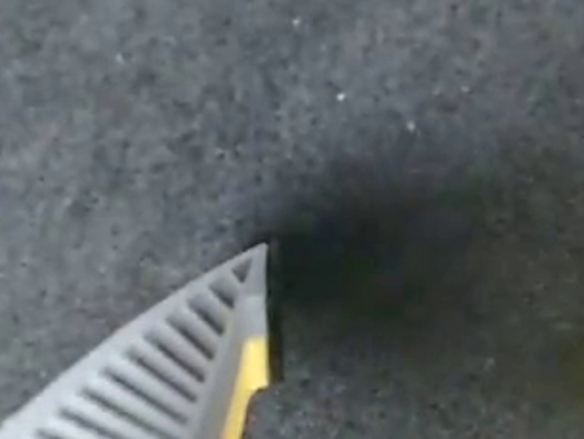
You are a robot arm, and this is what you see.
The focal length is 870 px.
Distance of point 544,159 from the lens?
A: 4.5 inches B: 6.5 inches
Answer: A: 4.5 inches
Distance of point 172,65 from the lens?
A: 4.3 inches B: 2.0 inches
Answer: A: 4.3 inches
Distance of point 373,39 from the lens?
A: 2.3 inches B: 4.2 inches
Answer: B: 4.2 inches
